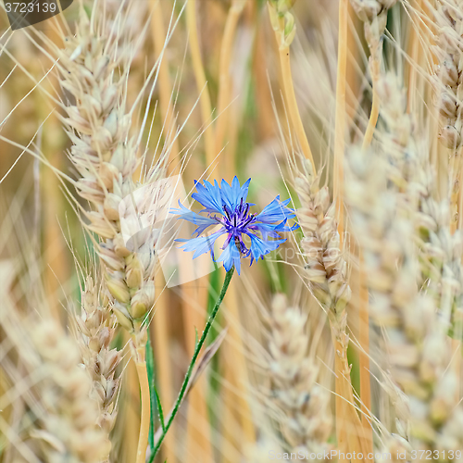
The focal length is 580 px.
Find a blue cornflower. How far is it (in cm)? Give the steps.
Location: (234, 223)
Endpoints: (171, 211), (294, 229)
Size in pixels = sqrt((294 - 171)**2 + (229 - 211)**2) = 124 px
Actual size ~ 4.0 cm
Distance from the camera = focal length * actual size / size in pixels = 580 * 4.0 / 124 = 18.7 cm
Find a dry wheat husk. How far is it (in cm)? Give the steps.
Location: (108, 164)
Endpoints: (83, 14), (142, 342)
Size in pixels = sqrt((142 - 83)**2 + (342 - 14)**2) = 333 px
Actual size ~ 8.6 cm
Distance from the camera = focal length * actual size / size in pixels = 580 * 8.6 / 333 = 15.0 cm
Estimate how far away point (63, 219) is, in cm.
22.2
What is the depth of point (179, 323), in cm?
21.7
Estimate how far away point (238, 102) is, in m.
0.225
